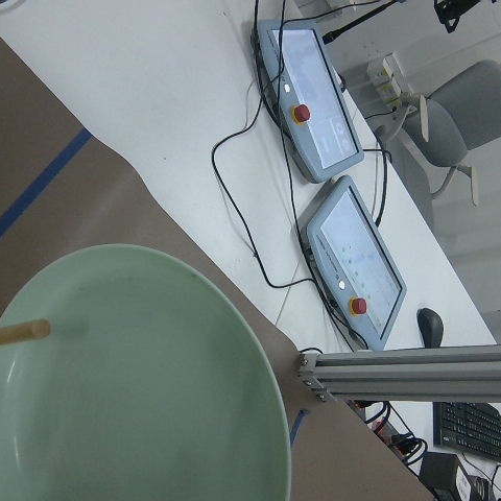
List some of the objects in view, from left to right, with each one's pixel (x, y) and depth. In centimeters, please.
1. tablet with red button: [306, 91]; 89.8 cm
2. tablet with red button: [359, 277]; 91.3 cm
3. black computer mouse: [429, 323]; 111.5 cm

